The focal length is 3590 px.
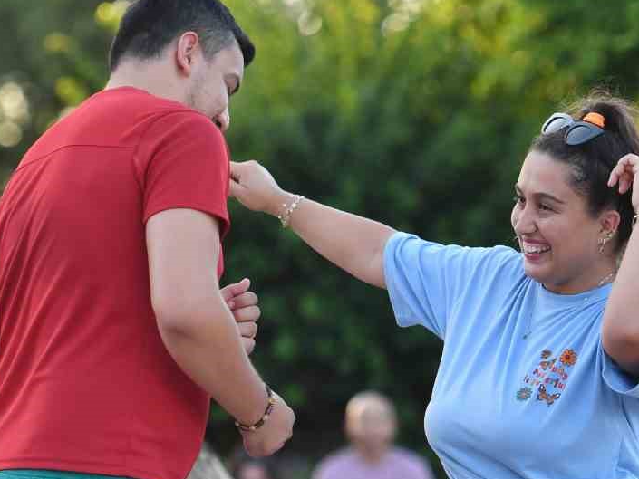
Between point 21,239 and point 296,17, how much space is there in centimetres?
2317

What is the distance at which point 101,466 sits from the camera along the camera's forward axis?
241 inches

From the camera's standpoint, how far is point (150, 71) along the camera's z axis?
262 inches

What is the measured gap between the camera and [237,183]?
25.2ft

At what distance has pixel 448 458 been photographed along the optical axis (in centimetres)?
709

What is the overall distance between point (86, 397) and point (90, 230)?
0.30m

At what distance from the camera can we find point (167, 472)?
631 cm

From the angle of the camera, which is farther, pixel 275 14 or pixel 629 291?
pixel 275 14

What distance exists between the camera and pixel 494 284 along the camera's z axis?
7277mm

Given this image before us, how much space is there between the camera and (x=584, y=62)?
26154 millimetres

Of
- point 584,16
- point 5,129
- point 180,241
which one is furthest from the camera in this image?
point 5,129

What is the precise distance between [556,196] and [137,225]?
101 centimetres

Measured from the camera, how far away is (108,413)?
20.3ft

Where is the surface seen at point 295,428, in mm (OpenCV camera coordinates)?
(-183, 1471, 27877)

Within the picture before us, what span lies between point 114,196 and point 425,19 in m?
22.3

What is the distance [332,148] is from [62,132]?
2009 cm

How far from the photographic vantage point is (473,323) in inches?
282

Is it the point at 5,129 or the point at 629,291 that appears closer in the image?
the point at 629,291

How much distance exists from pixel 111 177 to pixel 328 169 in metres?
20.2

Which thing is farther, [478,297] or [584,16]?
[584,16]

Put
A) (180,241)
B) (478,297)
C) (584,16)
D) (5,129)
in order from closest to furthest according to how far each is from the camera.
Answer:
(180,241) < (478,297) < (584,16) < (5,129)

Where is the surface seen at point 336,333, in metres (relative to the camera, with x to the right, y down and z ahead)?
(0.13, 0.69, 26.33)

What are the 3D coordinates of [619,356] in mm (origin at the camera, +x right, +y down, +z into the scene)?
(548, 214, 6558)
